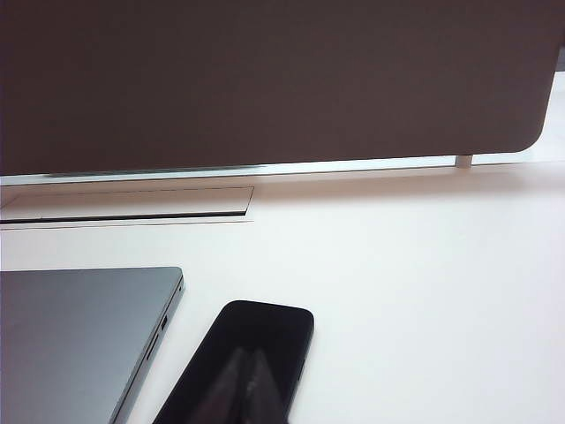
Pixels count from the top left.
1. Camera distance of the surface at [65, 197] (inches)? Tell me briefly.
About 24.3 inches.
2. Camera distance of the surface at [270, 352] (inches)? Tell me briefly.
About 11.7 inches.
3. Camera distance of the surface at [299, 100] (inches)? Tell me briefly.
About 22.4 inches.
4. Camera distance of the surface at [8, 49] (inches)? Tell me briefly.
About 21.8 inches.
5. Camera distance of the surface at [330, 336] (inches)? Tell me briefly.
About 12.8 inches.
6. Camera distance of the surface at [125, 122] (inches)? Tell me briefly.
About 23.6 inches.
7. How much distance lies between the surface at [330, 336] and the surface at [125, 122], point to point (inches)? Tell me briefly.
17.9 inches
